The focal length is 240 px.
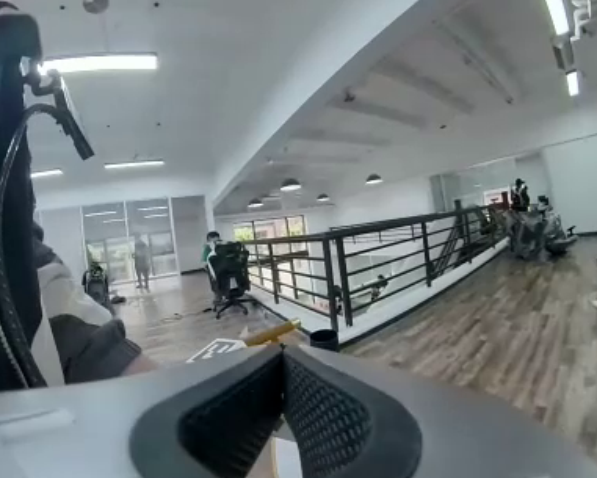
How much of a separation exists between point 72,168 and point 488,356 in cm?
746.7

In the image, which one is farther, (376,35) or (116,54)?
(116,54)

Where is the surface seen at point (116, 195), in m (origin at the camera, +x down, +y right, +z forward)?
(-0.979, -4.182, 4.540)

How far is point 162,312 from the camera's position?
3.475 m

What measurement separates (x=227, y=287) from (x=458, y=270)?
11.207 ft

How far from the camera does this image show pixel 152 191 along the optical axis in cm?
490.8

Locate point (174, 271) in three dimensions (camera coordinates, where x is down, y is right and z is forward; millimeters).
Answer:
(820, -2983, 5279)

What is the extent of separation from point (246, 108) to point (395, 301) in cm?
326.2

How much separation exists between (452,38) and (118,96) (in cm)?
520.5

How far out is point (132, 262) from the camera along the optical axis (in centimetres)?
480.9

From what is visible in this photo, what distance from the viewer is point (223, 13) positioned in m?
1.927

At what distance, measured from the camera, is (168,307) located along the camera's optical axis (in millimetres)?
3728

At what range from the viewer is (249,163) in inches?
133.13

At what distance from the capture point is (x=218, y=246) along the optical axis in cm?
284.6

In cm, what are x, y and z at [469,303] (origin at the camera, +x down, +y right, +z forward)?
(71.5, 186.7, 225.6)

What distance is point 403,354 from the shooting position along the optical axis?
65.01 inches

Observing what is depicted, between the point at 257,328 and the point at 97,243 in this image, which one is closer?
the point at 257,328

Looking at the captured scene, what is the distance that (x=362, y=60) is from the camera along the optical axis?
4.396ft

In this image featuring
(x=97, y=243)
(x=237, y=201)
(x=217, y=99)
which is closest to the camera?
(x=217, y=99)

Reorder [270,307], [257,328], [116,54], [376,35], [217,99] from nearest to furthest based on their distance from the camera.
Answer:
1. [376,35]
2. [116,54]
3. [257,328]
4. [270,307]
5. [217,99]

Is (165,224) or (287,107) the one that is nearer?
(287,107)

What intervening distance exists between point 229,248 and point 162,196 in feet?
11.032

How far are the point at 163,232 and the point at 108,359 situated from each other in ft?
18.839
